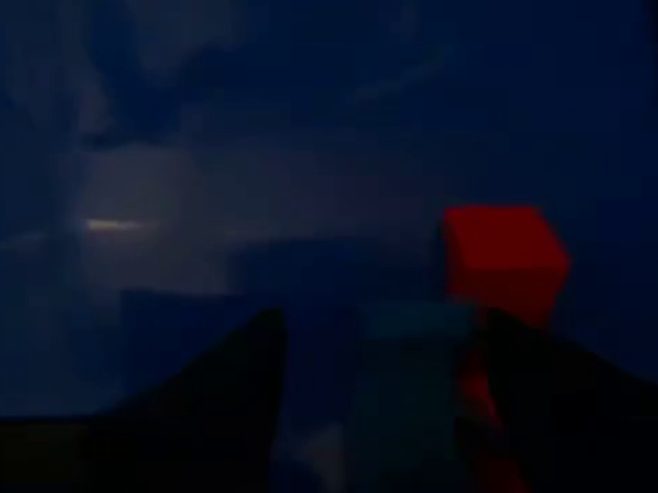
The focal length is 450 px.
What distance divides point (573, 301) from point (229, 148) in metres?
0.118

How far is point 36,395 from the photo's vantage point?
128 mm

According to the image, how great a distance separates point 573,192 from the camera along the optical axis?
14.3 cm

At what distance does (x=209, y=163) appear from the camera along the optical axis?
0.137 m

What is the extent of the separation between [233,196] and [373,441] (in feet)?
0.262

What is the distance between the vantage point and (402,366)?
107 mm

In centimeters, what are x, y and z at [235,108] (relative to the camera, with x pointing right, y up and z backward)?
(-2.9, 4.3, -13.9)

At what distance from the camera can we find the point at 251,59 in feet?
0.461

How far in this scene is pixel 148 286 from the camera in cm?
13.3

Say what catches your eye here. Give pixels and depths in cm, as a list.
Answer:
- red block (505, 260): 11.4 cm
- blue block (410, 359): 10.7 cm

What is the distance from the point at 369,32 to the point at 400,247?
0.070 m

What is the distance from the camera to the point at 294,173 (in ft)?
0.456

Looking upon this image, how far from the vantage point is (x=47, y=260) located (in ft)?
0.430

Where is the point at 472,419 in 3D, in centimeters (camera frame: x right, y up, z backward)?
(3.7, -4.4, -11.3)

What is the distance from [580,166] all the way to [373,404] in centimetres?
10.2
